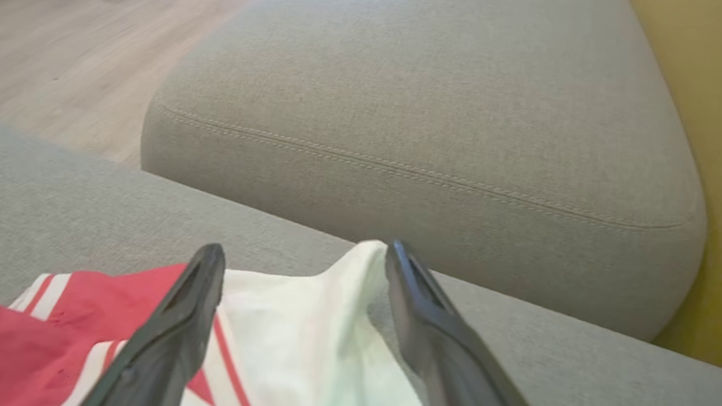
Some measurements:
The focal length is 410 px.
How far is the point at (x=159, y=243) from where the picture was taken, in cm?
approx. 22.5 cm
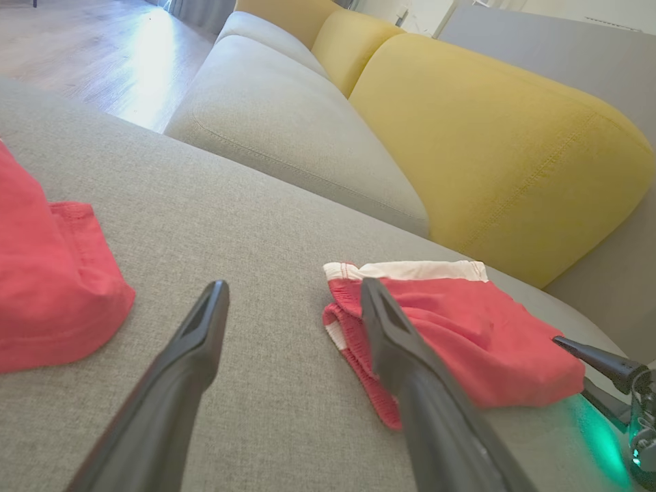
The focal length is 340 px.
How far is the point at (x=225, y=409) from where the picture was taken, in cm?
approx. 16.1 cm
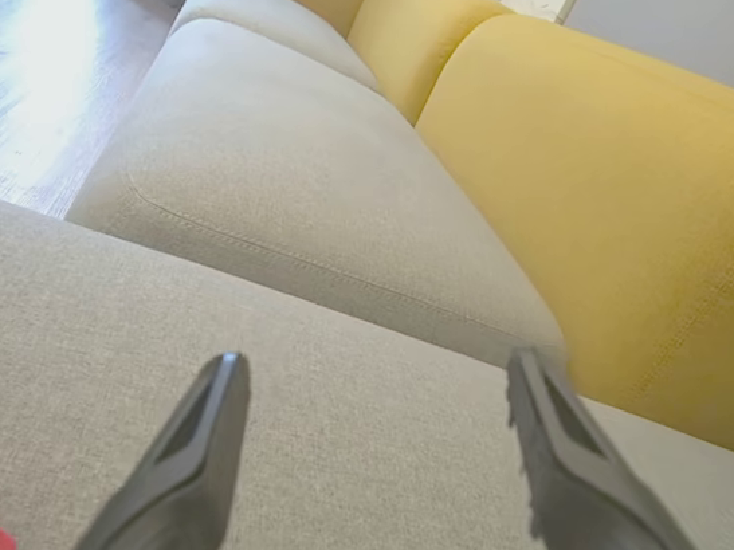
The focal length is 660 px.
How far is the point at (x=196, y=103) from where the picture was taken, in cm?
approx. 82.7 cm
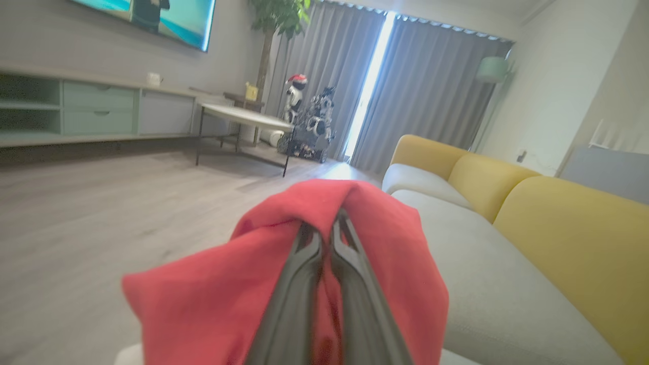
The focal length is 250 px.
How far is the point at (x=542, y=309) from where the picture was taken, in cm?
approx. 57.6 cm
